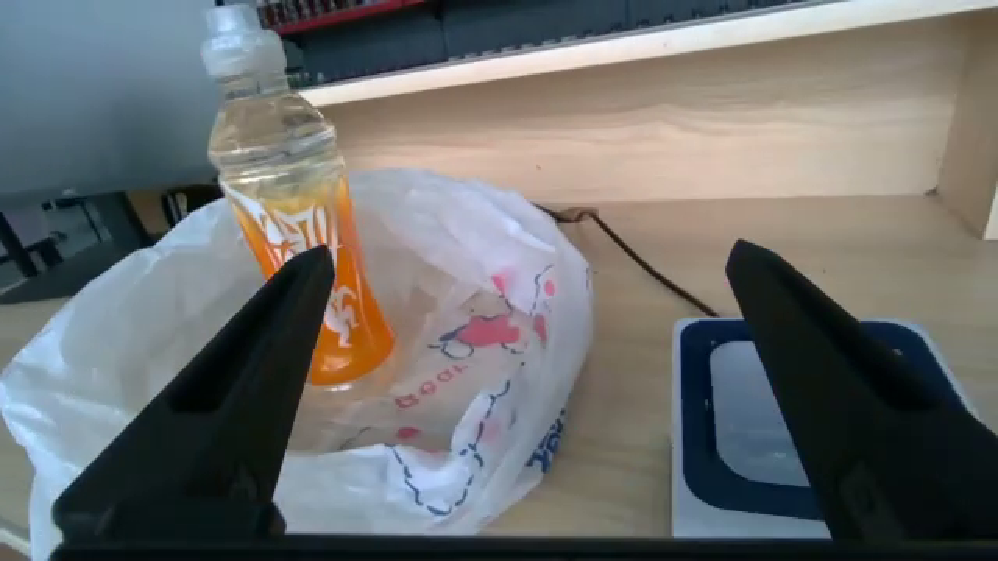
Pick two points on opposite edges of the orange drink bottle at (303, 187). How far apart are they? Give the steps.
Actual size ≈ 6.5 cm
Edges: (237, 218), (345, 168)
Apparent size = sqrt((345 - 237)^2 + (218 - 168)^2) = 119 px
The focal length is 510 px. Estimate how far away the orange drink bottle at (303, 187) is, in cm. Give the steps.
Distance from the camera = focal length * actual size / apparent size = 510 * 6.5 / 119 = 27.9 cm
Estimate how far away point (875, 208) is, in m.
0.44
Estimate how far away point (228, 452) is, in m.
0.07
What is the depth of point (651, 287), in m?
0.40
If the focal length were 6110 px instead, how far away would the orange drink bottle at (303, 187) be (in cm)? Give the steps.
Distance from the camera = focal length * actual size / apparent size = 6110 * 6.5 / 119 = 333.7 cm
